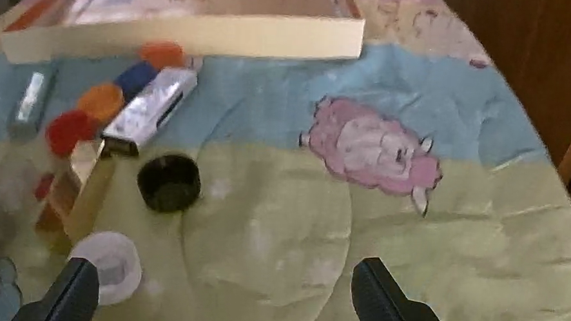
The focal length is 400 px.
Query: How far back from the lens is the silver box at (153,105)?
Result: 23.2 cm
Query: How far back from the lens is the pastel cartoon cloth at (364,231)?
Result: 17.1 cm
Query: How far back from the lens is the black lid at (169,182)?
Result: 19.0 cm
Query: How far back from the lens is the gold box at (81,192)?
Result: 17.6 cm
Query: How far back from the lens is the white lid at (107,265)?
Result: 15.6 cm
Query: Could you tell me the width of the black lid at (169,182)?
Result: 3.1 cm
